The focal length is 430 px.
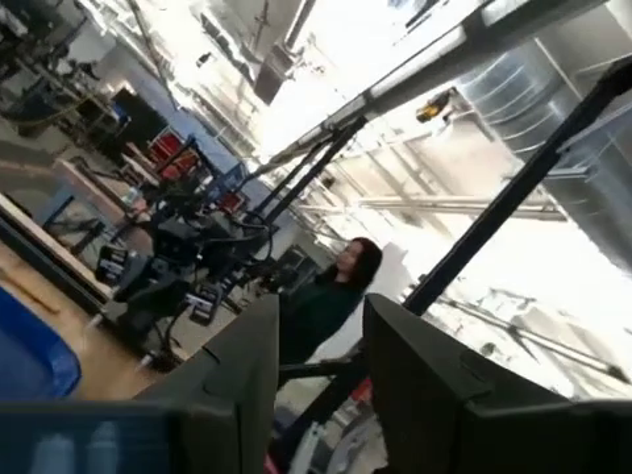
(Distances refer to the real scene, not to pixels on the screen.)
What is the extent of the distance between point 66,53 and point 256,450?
5435 millimetres

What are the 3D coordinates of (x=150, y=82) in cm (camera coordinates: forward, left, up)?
(454.0, 180.9, 168.9)

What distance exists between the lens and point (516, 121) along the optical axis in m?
2.49

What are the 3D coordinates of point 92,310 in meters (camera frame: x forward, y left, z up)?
(0.692, 0.378, -0.123)

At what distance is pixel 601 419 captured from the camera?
0.04m

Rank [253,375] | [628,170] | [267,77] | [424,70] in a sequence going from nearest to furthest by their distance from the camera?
1. [253,375]
2. [424,70]
3. [628,170]
4. [267,77]

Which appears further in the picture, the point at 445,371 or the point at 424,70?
the point at 424,70

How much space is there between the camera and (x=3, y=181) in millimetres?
3057

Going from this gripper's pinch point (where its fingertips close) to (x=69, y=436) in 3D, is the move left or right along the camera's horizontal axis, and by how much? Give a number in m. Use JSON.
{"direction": "left", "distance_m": 0.023}

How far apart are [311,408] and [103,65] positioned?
4.83 meters

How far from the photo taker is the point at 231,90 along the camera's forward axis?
15.271 ft

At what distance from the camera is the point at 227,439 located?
0.05 metres

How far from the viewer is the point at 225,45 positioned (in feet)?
14.95

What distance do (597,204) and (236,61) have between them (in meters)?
3.60

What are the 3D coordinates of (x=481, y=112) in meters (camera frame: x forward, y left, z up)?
(2.541, -0.953, 0.722)

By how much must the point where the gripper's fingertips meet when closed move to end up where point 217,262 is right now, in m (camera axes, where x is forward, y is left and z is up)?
(0.540, 0.155, -0.020)

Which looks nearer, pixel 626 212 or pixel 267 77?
pixel 626 212

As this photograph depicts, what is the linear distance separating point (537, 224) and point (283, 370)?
3348mm

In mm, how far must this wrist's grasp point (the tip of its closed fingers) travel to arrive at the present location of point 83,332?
637

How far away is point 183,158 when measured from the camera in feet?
13.17

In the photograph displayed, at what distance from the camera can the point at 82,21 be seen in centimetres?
436.7

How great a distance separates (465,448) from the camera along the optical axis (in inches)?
2.35

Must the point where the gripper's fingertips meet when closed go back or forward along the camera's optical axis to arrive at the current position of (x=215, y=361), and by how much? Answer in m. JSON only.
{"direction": "back", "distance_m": 0.042}

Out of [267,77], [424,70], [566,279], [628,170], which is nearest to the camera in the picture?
[424,70]

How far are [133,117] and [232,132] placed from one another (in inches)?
40.68

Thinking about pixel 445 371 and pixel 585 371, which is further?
pixel 585 371

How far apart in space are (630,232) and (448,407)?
319.0cm
